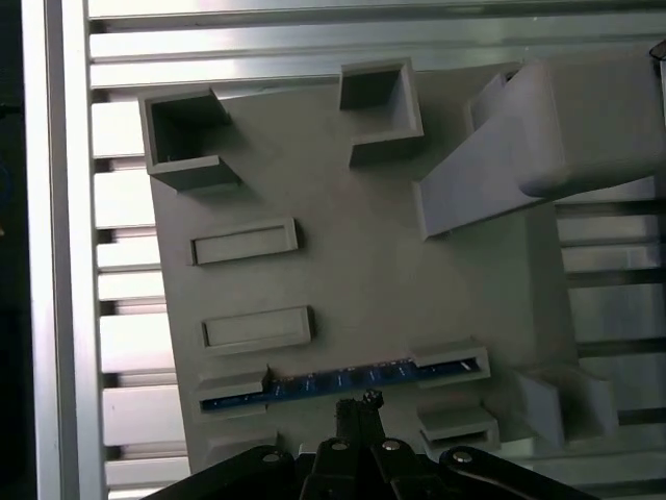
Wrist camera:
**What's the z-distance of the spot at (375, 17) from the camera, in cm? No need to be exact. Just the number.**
23

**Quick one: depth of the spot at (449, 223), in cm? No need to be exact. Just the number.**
18

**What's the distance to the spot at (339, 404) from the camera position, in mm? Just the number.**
157

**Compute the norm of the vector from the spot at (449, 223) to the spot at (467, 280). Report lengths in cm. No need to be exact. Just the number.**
6

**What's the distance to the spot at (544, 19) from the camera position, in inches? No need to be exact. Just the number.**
9

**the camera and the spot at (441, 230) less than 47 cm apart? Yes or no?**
Yes.

